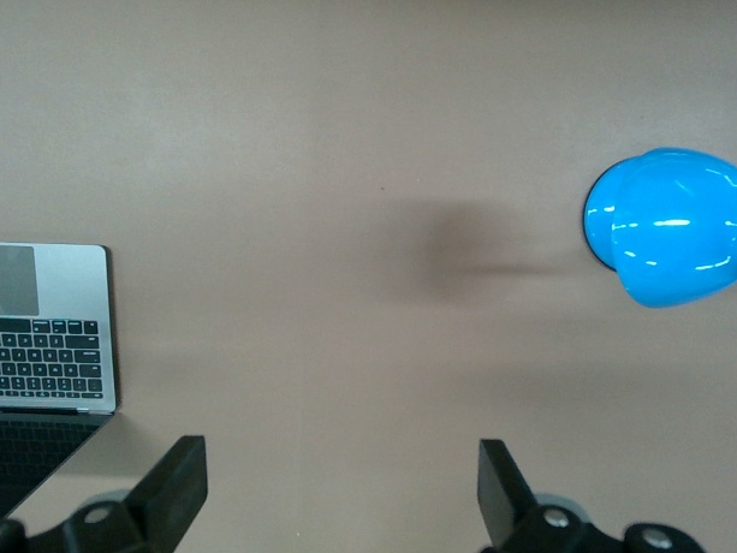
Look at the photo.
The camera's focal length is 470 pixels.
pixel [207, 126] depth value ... 541 mm.
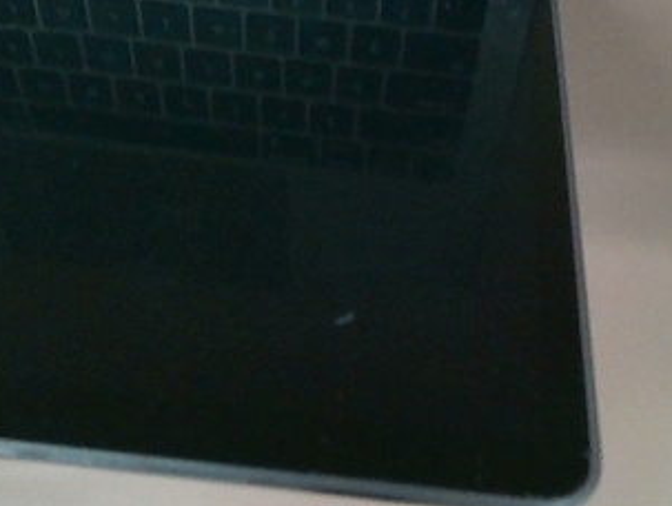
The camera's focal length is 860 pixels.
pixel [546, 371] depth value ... 142 mm.
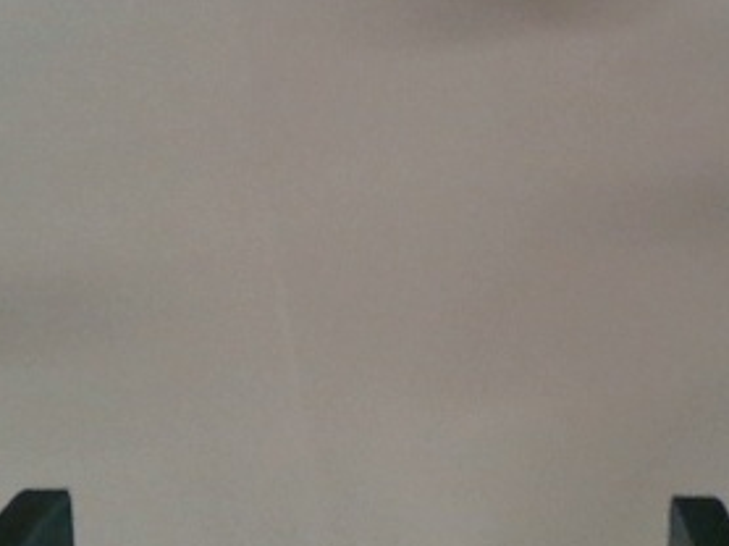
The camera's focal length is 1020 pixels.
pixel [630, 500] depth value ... 664 mm.
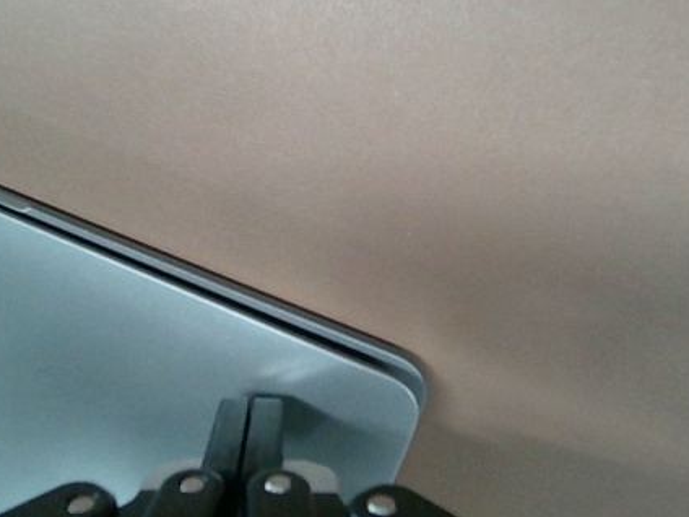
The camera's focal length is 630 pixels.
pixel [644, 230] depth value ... 157 mm.
